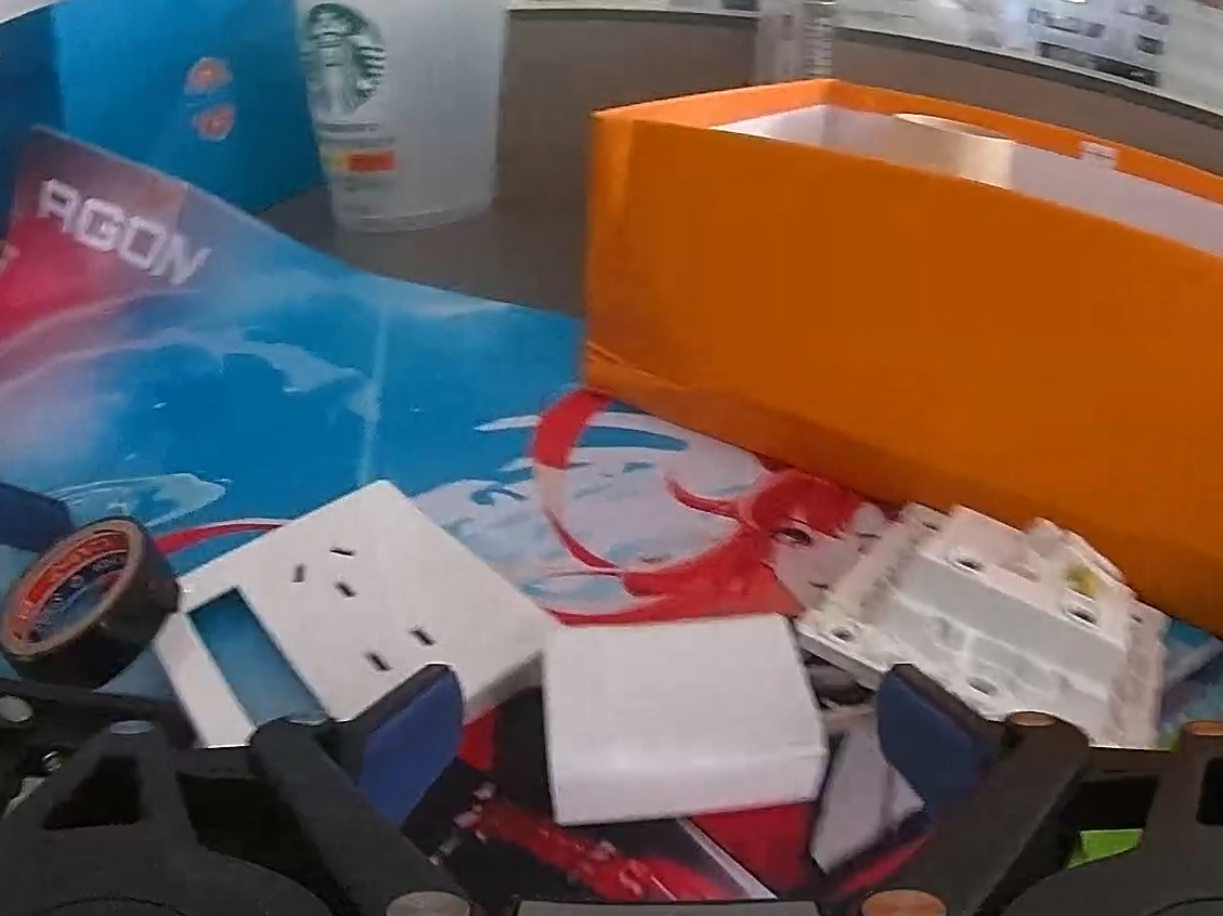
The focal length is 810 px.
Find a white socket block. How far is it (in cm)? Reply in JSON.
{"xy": [690, 715], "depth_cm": 13.2}
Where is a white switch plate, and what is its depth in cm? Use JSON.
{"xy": [359, 588], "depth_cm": 19.1}
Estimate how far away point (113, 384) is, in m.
0.297
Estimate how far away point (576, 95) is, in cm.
57.2
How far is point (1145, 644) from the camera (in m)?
0.176
